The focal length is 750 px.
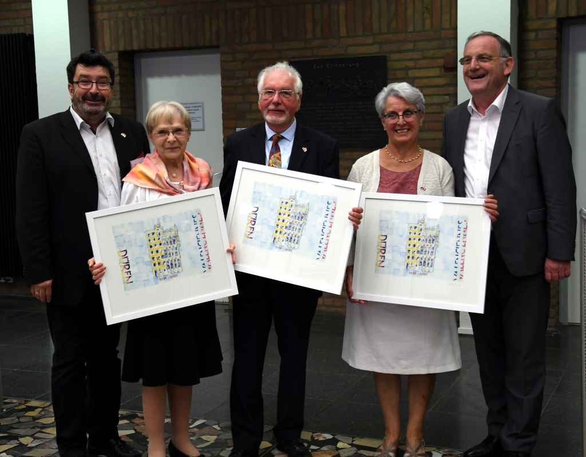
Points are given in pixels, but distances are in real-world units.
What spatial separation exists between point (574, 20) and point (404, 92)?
12.0 ft

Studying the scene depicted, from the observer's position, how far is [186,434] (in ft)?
13.8

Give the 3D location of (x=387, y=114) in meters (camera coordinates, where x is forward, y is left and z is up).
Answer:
(3.96, -0.50, 0.60)

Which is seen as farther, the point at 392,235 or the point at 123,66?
the point at 123,66

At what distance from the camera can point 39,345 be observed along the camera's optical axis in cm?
694

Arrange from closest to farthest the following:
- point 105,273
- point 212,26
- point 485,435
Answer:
point 105,273 < point 485,435 < point 212,26

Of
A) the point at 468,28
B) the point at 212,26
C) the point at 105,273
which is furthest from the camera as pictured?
the point at 212,26

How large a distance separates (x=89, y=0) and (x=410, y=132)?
18.8 feet

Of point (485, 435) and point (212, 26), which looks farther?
point (212, 26)

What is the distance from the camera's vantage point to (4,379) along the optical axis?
5914 mm

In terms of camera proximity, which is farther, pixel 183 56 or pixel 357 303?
pixel 183 56

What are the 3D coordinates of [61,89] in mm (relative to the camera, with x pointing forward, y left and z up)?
(8078, 2503, 1507)

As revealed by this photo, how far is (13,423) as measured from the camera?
4.89m

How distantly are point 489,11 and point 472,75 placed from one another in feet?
9.39

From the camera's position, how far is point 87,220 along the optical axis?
3.71 meters

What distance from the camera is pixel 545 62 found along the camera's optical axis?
670 centimetres

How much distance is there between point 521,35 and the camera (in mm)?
6762

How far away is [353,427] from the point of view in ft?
15.5

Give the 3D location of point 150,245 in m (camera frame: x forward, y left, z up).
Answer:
(3.81, 0.73, -0.09)

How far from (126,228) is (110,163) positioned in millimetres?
522

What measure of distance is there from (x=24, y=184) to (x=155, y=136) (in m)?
0.75

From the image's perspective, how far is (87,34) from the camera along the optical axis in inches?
328

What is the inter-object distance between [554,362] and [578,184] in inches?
76.5
